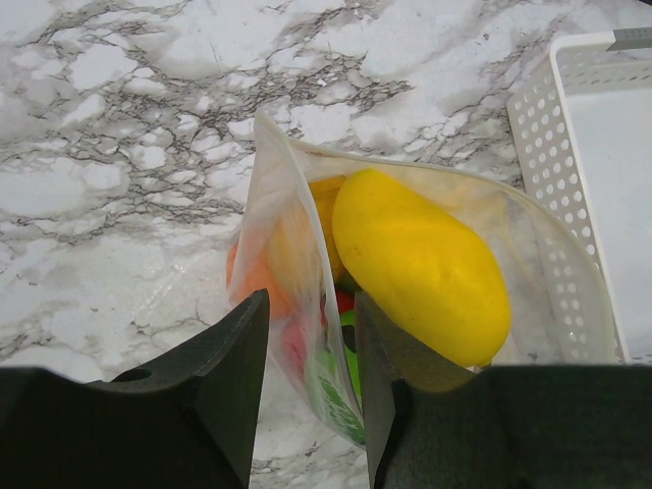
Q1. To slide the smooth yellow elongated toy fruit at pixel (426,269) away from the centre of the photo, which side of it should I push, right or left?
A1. Left.

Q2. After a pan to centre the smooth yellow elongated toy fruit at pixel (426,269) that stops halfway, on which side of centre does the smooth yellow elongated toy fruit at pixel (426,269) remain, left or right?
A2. Right.

